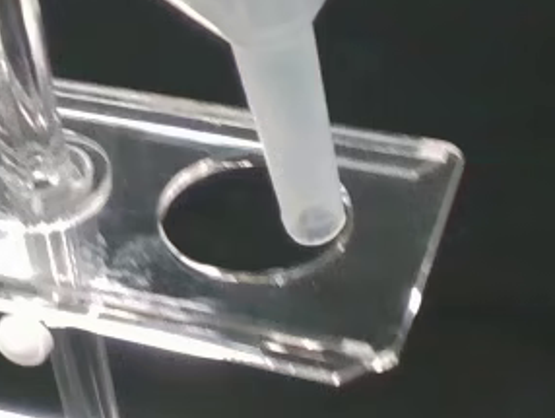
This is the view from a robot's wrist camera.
The point at (x=43, y=137) has a depth from the camera of 28.6 cm.
Between the point at (x=220, y=405) and the point at (x=96, y=405), the object deeper in the scene is the point at (x=220, y=405).
Between the point at (x=28, y=255) and the point at (x=501, y=409), the one that comes first in depth is the point at (x=28, y=255).
The estimated depth of the point at (x=532, y=403) from the camera is 45.9 cm.
The camera is separated from the point at (x=22, y=409) by 46.5 cm.
